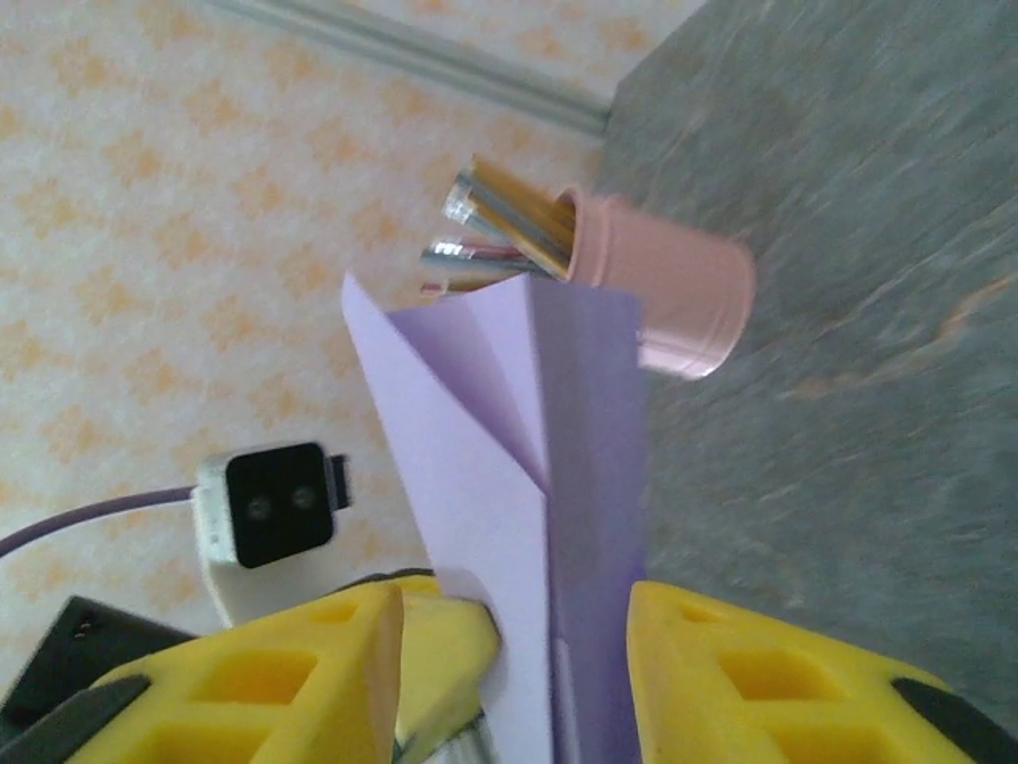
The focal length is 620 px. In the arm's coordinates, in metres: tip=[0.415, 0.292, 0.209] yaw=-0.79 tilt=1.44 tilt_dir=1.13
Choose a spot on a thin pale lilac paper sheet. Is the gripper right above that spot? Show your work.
Thin pale lilac paper sheet: at (528, 357)
Where the gripper would land: right of the picture
Offset right in the picture: about -0.022 m
Offset up in the picture: about 0.078 m
Picture right, in the arm's axes = (cos(yaw), sin(yaw)) = (cos(-0.79), sin(-0.79)) = (0.704, -0.710)
Picture up, in the arm's axes = (-sin(yaw), cos(yaw)) = (0.710, 0.704)
Move = offset right * picture right + offset up * picture up = -0.022 * (0.704, -0.710) + 0.078 * (0.710, 0.704) = (0.040, 0.071) m
New position = tip + move = (0.415, 0.292) + (0.040, 0.071) = (0.455, 0.363) m
Length of the move = sqrt(0.040^2 + 0.071^2) = 0.081 m
Lined up (within 0.02 m)? 0.081 >= 0.02, so no
